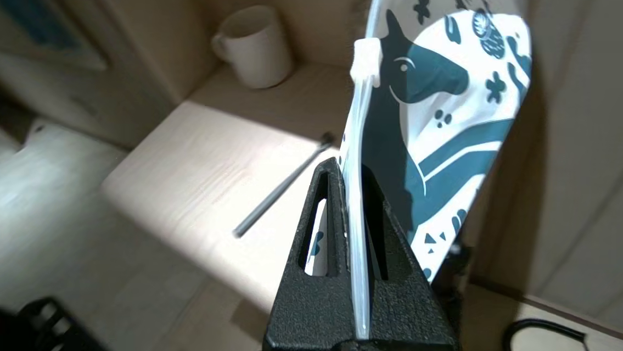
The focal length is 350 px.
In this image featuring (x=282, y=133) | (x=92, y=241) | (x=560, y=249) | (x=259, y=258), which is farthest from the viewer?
(x=92, y=241)

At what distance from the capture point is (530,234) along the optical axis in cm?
66.7

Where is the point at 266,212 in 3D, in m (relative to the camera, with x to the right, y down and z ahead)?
(-0.053, 0.043, 0.422)

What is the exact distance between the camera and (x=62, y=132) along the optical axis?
83.00 inches

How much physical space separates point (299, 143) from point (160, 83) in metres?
0.275

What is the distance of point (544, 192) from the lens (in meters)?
0.563

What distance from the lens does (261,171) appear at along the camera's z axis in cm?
46.1

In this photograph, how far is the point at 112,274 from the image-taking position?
1.403 metres

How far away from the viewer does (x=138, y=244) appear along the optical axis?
146.8cm

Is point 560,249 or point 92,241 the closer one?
point 560,249

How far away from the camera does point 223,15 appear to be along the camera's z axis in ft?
1.974

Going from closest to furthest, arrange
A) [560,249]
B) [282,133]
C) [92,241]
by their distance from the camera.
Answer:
1. [282,133]
2. [560,249]
3. [92,241]

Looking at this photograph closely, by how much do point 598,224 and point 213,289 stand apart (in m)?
1.101

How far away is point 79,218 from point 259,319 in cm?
106.6

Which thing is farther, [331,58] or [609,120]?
[331,58]

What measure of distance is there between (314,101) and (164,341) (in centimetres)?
106.4

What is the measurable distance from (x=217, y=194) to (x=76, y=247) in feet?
4.644

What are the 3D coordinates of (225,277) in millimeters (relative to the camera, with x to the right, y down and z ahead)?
(-94, 112, 389)

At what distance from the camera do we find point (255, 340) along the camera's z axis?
1.087 metres

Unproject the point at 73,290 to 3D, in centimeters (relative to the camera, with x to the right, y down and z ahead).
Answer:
(-92.3, 44.8, 137.1)

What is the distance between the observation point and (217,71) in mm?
641

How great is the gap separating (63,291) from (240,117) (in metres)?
1.309

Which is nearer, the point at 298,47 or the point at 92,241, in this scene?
the point at 298,47
